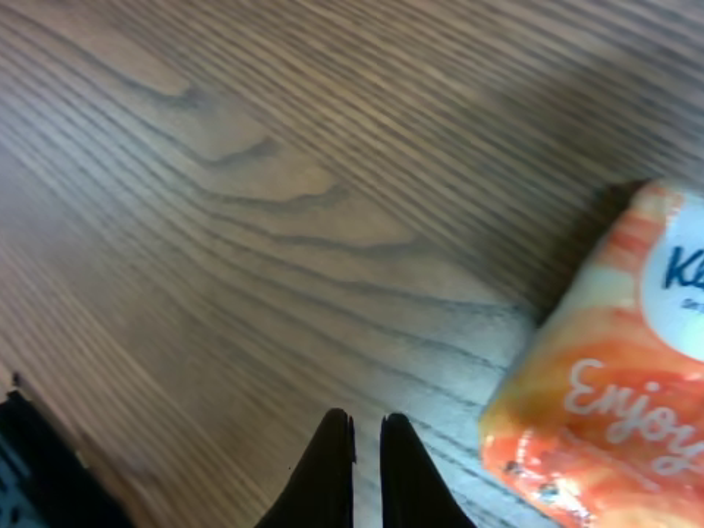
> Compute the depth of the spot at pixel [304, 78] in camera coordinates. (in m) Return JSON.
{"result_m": 0.148}
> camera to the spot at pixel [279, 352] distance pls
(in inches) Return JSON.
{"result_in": 6.7}
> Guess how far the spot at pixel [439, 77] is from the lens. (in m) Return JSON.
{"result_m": 0.127}
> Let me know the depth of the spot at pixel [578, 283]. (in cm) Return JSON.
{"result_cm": 9.8}
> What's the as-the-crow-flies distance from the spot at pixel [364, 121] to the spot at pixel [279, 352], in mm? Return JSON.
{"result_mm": 85}
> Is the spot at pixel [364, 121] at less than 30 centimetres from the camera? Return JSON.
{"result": true}
